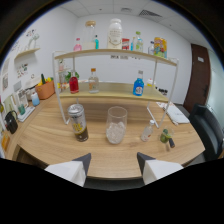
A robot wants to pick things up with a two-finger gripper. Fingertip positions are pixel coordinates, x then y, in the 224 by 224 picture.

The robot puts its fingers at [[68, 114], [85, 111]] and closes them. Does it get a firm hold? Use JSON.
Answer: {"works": true}

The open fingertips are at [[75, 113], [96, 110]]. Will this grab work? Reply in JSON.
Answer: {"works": false, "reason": "finger_hits_object"}

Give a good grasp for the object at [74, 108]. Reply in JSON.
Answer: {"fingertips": [[66, 117], [86, 113]]}

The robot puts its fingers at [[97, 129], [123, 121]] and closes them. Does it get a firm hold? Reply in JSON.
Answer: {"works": false, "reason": "finger_hits_object"}

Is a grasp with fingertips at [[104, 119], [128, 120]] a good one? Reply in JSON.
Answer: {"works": true}

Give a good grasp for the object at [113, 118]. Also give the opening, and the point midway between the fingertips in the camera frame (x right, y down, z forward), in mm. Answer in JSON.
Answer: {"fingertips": [[104, 118], [129, 120]], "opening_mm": 83, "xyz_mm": [15, 24, 285]}

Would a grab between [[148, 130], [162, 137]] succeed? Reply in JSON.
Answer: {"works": false, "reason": "finger_hits_object"}

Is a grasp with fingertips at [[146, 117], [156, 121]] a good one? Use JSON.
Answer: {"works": false, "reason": "misses"}

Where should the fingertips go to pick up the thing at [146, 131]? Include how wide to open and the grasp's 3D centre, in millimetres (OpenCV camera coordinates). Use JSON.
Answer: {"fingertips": [[144, 124], [154, 131]], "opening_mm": 53, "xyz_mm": [141, 58, 310]}

